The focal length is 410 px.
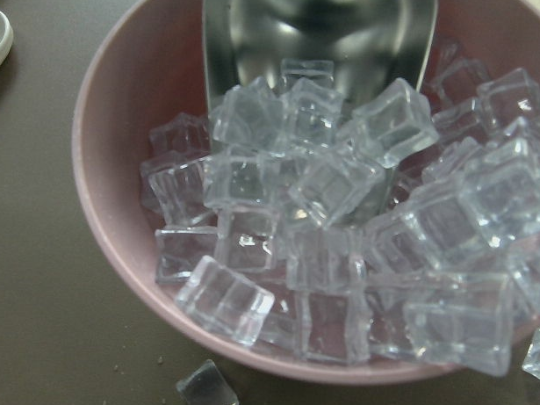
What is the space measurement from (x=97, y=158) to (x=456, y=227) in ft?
0.47

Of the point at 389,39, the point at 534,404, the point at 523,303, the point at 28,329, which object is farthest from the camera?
the point at 28,329

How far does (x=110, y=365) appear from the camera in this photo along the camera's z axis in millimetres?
208

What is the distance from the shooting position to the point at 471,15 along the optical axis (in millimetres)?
166

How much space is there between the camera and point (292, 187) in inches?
4.93

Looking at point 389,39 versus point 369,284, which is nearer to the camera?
point 369,284

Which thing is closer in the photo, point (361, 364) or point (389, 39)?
point (361, 364)

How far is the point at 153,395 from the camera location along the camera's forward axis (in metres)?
0.20

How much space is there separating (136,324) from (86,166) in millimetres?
94

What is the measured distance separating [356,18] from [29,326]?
0.719ft

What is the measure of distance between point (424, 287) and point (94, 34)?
301 millimetres

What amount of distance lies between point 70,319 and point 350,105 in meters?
0.18

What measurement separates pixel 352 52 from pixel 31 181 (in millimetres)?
212

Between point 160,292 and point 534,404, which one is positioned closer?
point 160,292

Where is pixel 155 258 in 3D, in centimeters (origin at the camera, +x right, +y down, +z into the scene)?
(-3.8, 1.9, 13.5)

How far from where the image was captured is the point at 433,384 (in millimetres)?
201

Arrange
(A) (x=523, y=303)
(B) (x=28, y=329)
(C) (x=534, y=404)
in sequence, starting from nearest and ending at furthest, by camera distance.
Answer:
(A) (x=523, y=303)
(C) (x=534, y=404)
(B) (x=28, y=329)

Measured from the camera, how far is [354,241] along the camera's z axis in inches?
4.61

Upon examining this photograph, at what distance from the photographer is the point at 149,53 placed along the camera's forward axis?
20.9cm

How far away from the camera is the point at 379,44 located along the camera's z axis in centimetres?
14.7

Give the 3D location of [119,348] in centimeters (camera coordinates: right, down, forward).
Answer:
(-7.8, 7.6, 21.1)

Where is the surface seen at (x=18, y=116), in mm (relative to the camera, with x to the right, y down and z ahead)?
(-169, -58, 275)

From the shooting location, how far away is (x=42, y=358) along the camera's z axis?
0.21 meters
